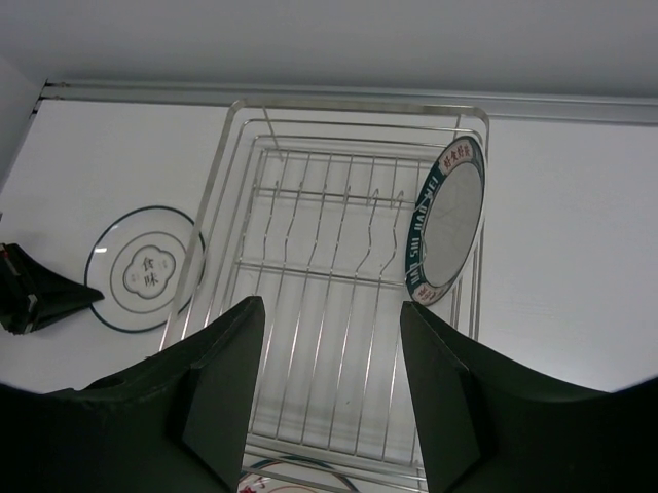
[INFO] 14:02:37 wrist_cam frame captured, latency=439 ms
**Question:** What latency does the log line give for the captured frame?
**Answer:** The log line gives a latency of 439 ms.

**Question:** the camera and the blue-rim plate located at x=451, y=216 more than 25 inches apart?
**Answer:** No

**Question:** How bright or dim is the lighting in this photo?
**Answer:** Rather dim and grey

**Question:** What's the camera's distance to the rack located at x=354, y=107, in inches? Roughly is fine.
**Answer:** 24 inches

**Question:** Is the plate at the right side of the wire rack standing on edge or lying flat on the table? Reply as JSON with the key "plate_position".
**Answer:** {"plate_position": "standing on edge"}

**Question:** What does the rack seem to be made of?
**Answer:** Metal wire

